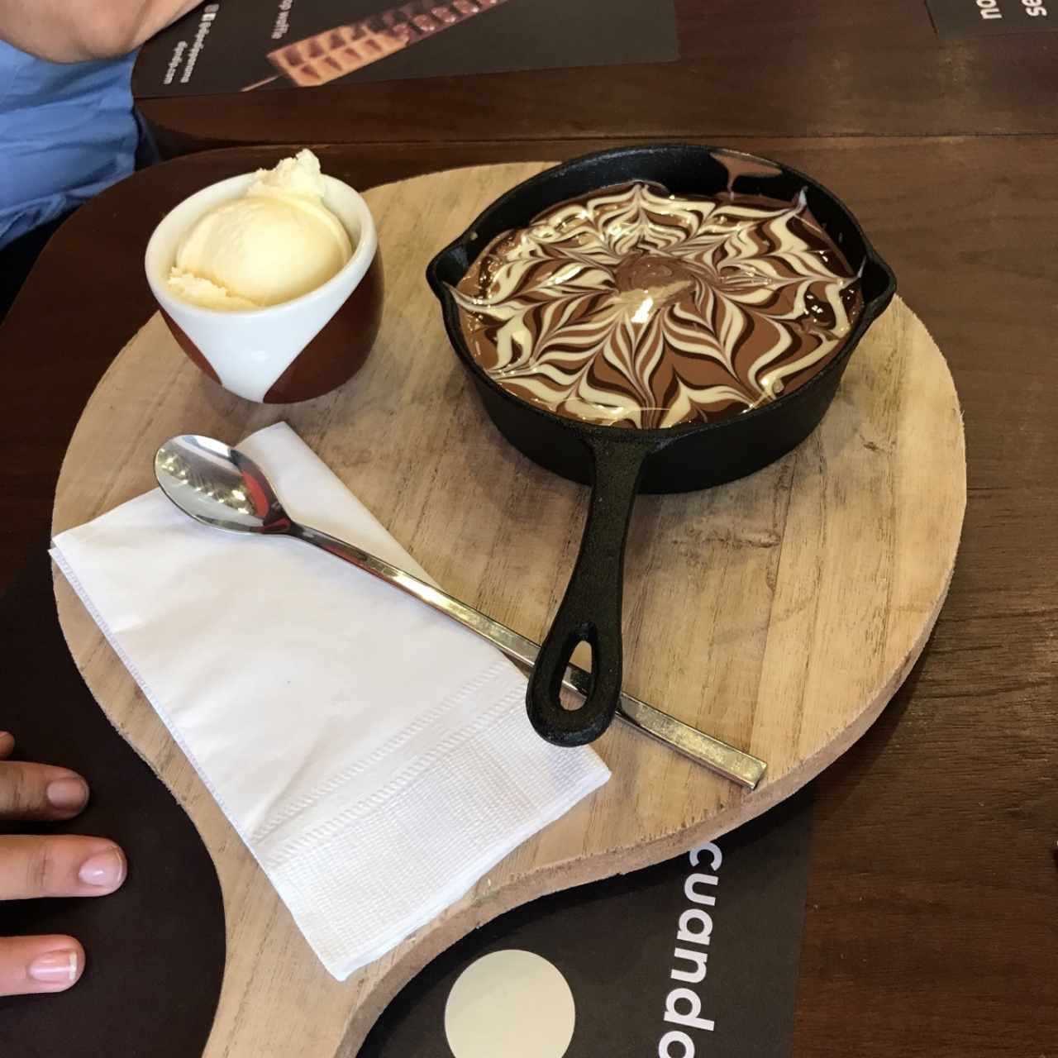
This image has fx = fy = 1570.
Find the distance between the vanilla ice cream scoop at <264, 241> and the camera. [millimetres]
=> 456 mm
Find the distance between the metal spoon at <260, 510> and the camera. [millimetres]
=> 452 mm
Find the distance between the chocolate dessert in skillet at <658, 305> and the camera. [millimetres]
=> 461 mm
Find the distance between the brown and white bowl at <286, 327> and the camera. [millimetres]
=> 452 mm
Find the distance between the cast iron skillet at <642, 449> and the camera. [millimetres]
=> 407 mm
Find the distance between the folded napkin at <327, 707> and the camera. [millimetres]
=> 413 mm
